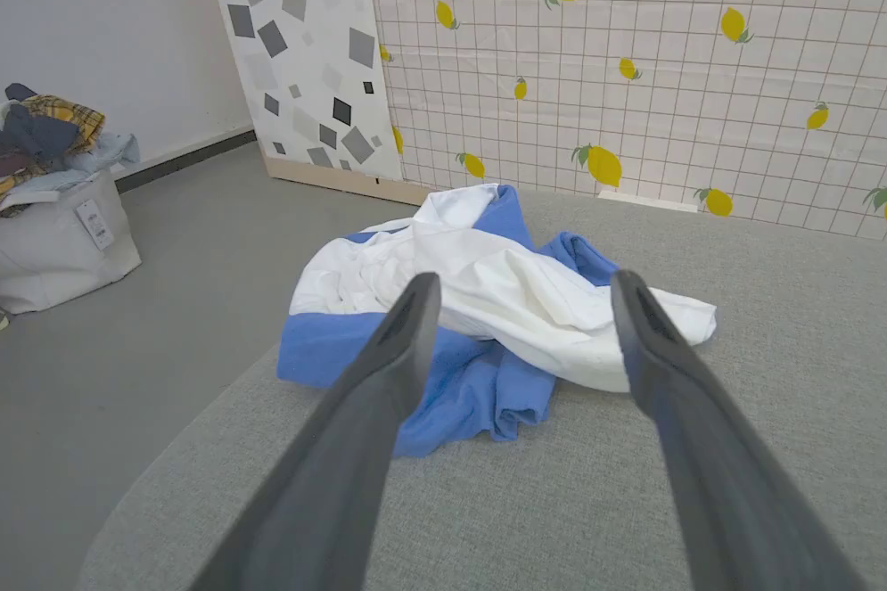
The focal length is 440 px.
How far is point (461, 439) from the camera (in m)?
0.249
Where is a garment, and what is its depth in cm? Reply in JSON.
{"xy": [48, 106], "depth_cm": 86.5}
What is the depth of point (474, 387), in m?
0.247
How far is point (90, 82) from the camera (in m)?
1.296
